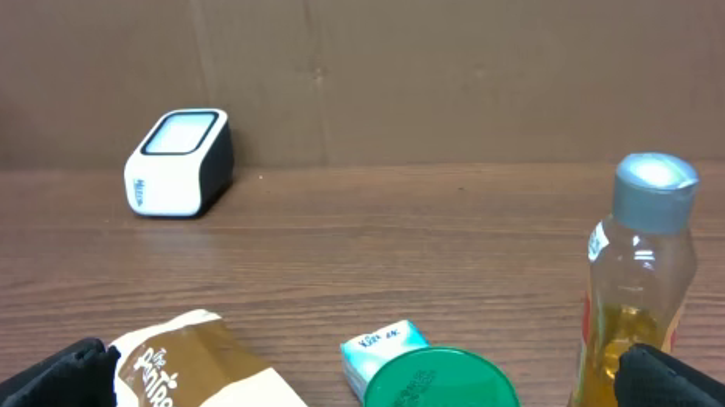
<question>How much do the fingers need to go left or right to get in line with the jar (mm)?</question>
<answer>right: 26 millimeters</answer>
<question>The jar — depth (mm)?</question>
<answer>208 millimeters</answer>
<question>Does pointing the jaws straight at the jar require an upward or a downward shift in the gripper camera image?</question>
<answer>down</answer>
